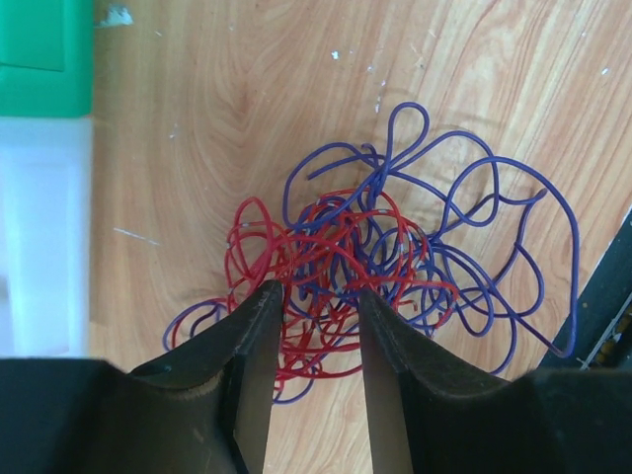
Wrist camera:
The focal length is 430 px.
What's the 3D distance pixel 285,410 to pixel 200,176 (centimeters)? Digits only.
14.1
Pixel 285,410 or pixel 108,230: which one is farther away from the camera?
pixel 285,410
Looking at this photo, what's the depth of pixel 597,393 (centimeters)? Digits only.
3.3
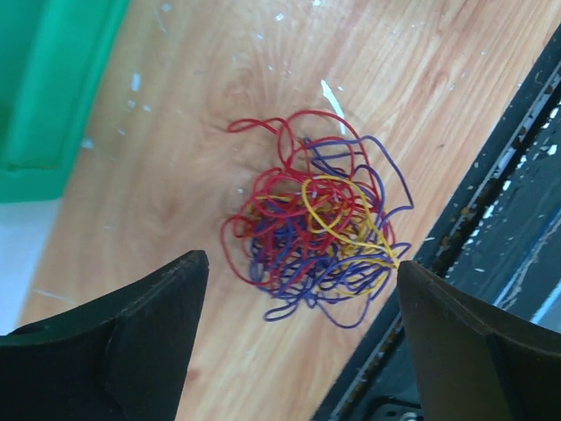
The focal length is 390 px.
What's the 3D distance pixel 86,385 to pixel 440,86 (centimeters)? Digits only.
23.6
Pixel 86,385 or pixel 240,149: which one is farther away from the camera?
pixel 240,149
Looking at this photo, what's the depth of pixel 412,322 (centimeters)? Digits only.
12.1
